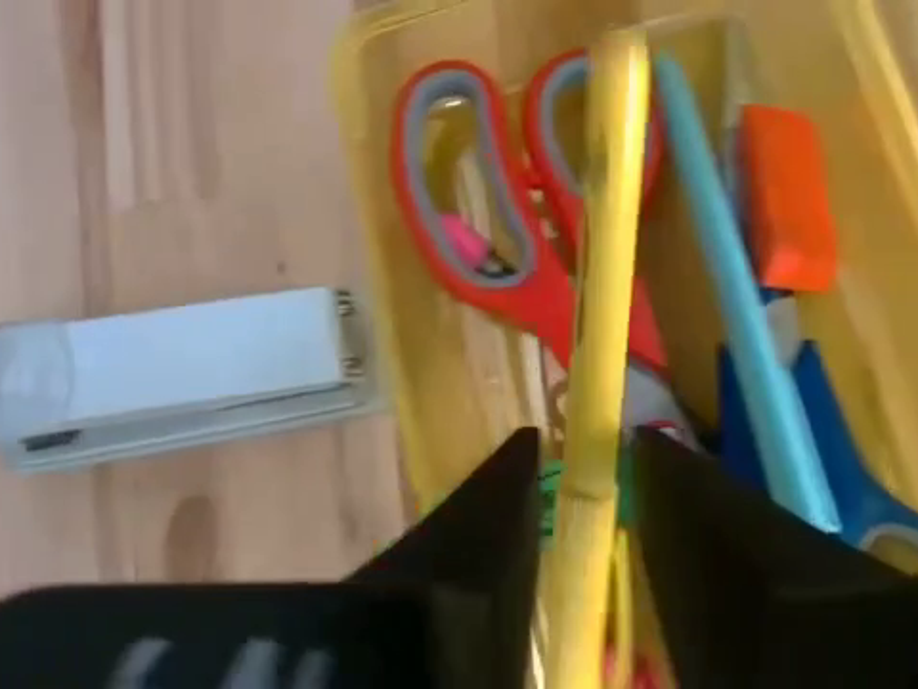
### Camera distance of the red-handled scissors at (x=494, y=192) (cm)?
16.1 centimeters

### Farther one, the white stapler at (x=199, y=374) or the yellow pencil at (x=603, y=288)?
the white stapler

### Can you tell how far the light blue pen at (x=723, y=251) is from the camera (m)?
0.139 meters

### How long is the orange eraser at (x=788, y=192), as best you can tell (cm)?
4.7 centimeters

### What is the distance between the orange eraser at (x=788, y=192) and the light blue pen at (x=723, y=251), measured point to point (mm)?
27 millimeters

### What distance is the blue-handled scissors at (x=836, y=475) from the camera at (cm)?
13.7 centimeters

